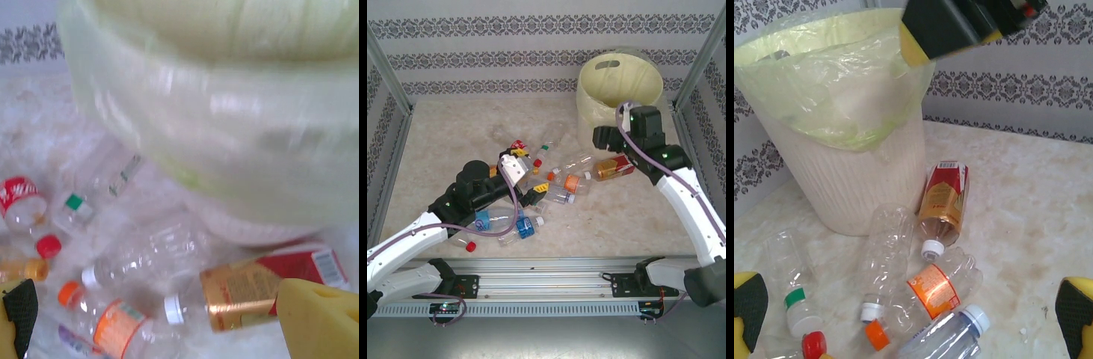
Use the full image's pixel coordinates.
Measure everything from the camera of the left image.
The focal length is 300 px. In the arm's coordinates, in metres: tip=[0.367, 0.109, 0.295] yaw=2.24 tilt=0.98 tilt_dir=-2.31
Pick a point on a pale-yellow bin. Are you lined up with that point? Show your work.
Pale-yellow bin: at (237, 112)
Spot straight below the gripper: (212, 332)
Gap right in the picture: about 0.034 m
Gap up in the picture: about 0.064 m
Picture right, in the arm's axes = (cos(yaw), sin(yaw)) = (cos(2.24), sin(2.24)) = (-0.620, 0.784)
Picture up, in the arm's axes = (-sin(yaw), cos(yaw)) = (-0.784, -0.620)
Move = gap right * picture right + gap up * picture up = 0.034 * (-0.620, 0.784) + 0.064 * (-0.784, -0.620) = (-0.071, -0.013) m
New position = tip + move = (0.367, 0.109) + (-0.071, -0.013) = (0.296, 0.096) m
Length of the move = sqrt((-0.071)^2 + (-0.013)^2) = 0.072 m
Lined up (within 0.02 m)? 0.072 >= 0.02, so no
